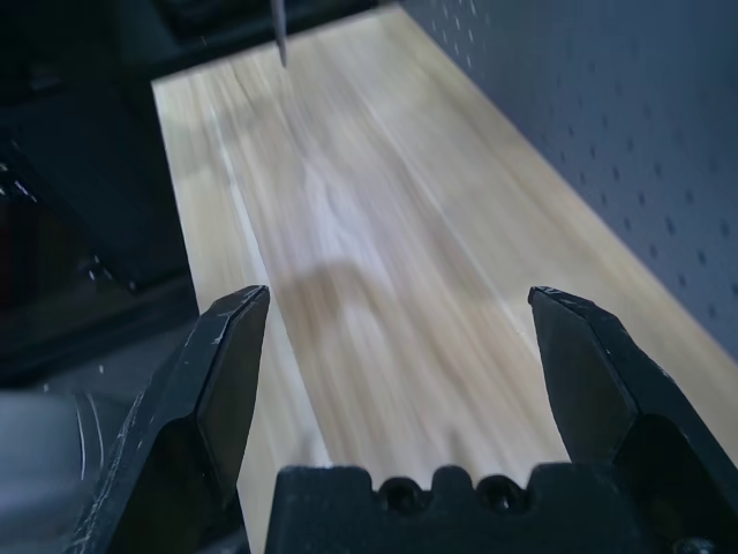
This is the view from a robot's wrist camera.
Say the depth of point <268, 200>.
367 mm
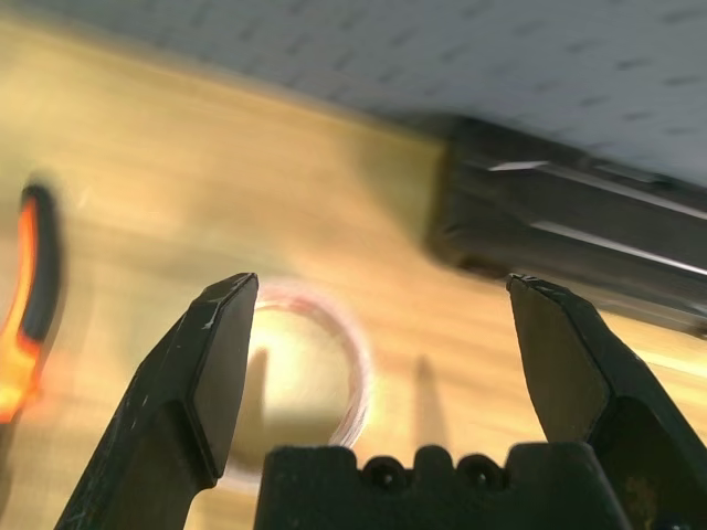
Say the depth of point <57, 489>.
172 mm
